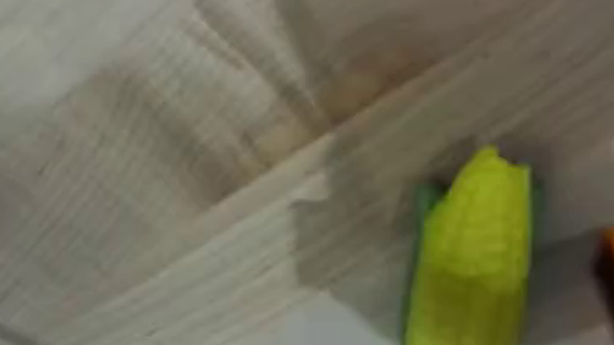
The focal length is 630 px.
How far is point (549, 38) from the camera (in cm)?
16.3
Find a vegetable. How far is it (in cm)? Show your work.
Position in the image: (471, 275)
Edge pixels: (415, 265), (527, 284)
Apparent size = sqrt((527 - 415)^2 + (284 - 265)^2) = 114 px
Real size ≈ 3.0 cm
Depth = focal length * real size / apparent size = 630 * 3.0 / 114 = 16.6 cm
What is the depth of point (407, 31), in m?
0.161
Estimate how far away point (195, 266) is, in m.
0.193
